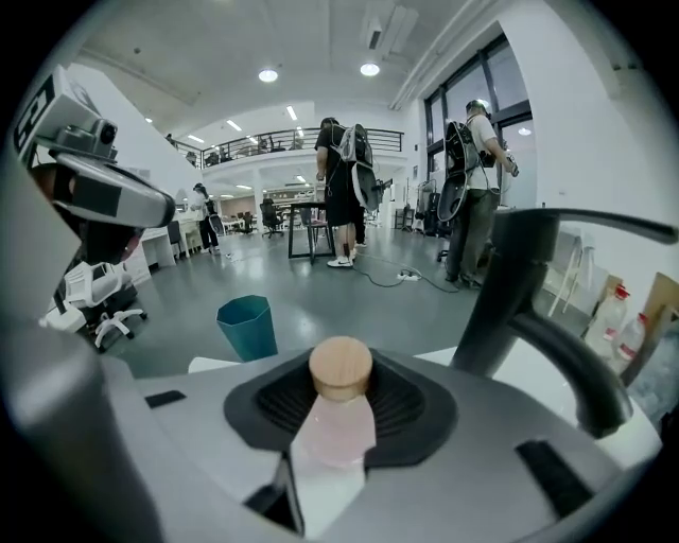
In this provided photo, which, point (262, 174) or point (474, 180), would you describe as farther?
point (262, 174)

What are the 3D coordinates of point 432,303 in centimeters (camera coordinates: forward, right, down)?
(116.9, 72.3, 25.6)

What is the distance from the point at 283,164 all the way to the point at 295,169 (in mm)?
521

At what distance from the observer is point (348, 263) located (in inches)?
75.82

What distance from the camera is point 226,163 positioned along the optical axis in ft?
15.836

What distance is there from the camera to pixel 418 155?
165.40 inches

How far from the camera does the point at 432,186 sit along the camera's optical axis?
147.93 inches

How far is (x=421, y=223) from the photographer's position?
15.676 ft

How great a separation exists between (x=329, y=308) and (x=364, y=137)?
5.270ft

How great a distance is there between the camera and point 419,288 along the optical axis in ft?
4.600

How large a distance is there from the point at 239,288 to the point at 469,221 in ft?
7.574

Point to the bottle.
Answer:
(340, 415)

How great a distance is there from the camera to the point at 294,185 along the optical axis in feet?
20.420

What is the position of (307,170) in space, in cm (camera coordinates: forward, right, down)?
(555.8, -132.7, -393.9)

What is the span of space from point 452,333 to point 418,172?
17.547ft

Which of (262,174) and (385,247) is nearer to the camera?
(385,247)

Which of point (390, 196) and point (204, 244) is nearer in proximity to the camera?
point (204, 244)

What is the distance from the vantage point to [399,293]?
52.93 inches
